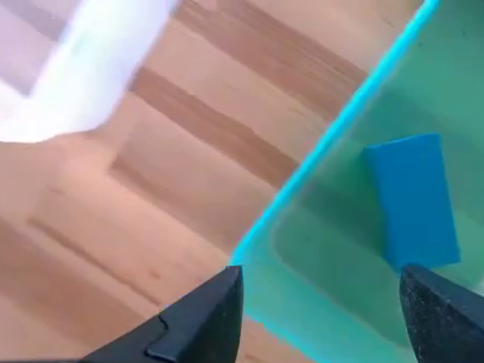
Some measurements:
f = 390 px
Which side edge of the image, right or left, would the blue block at pixel (x=405, y=160) reach if pushed sideways along the longest route out? Answer: left
Which edge of the blue block at pixel (x=405, y=160), left or right as the camera sees it, should a person grab to hold it at the end farthest from the gripper? Answer: right
